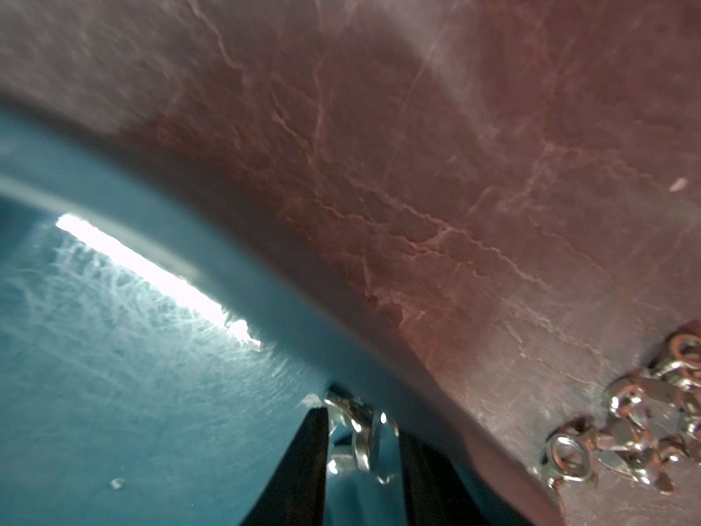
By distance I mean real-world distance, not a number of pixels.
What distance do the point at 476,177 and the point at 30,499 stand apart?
19.2cm

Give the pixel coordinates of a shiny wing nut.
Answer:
(356, 437)

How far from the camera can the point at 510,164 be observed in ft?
0.340

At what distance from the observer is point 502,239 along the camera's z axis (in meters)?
0.114

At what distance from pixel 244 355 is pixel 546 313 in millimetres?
131

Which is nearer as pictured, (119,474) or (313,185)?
(313,185)

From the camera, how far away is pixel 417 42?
0.085 meters

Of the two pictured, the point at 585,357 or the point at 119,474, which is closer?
the point at 119,474

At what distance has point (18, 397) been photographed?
3.75 inches

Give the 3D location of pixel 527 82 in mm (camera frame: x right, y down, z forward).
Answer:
(58, -55, 94)

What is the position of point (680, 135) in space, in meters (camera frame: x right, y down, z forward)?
(0.132, -0.047, 0.113)

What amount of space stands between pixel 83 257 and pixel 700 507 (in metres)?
0.455

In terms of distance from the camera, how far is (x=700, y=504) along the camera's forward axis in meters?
0.244

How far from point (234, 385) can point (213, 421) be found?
0.060ft

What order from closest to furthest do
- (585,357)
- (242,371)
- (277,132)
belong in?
(277,132)
(242,371)
(585,357)

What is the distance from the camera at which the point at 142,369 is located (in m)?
0.101

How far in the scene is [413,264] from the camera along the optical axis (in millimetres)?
111

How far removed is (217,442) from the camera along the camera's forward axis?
0.119 m
